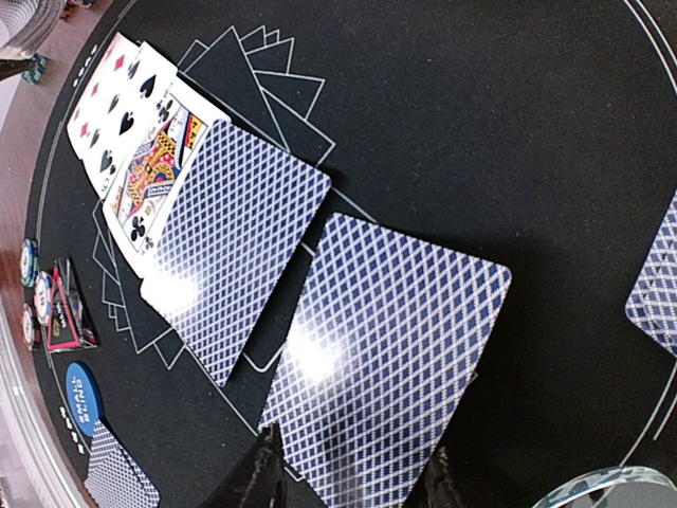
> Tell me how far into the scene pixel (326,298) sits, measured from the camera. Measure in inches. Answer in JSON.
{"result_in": 4.1}
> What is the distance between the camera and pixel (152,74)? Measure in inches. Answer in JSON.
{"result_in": 6.4}
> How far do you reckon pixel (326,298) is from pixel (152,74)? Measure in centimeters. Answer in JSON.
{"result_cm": 15.9}
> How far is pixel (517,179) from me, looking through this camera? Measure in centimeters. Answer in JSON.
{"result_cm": 8.9}
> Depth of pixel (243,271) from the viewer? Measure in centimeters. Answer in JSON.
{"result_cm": 12.1}
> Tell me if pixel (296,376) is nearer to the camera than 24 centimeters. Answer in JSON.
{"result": true}
